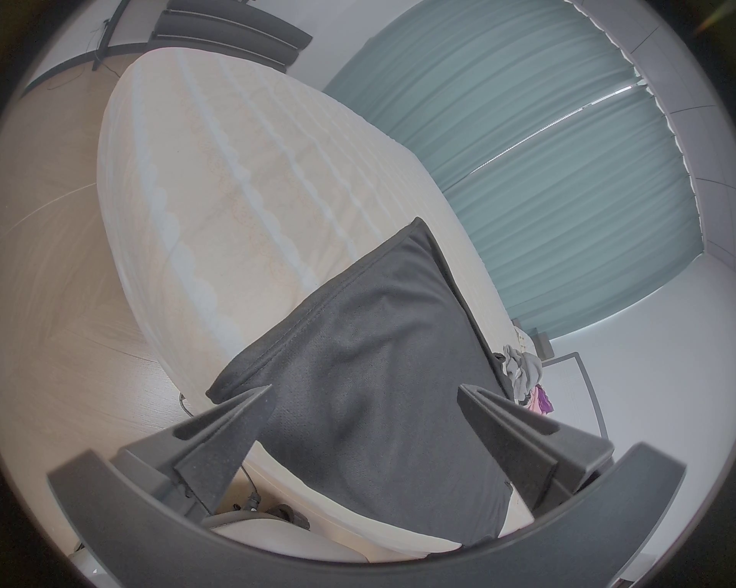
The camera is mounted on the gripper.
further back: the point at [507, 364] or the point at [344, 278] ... The point at [507, 364].
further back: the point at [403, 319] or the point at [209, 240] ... The point at [403, 319].
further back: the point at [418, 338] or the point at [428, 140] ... The point at [428, 140].
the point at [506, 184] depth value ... 120.5 cm.
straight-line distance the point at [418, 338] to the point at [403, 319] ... 3.3 cm.
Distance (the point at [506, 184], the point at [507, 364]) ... 136.3 cm.
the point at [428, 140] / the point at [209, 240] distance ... 179.7 cm.
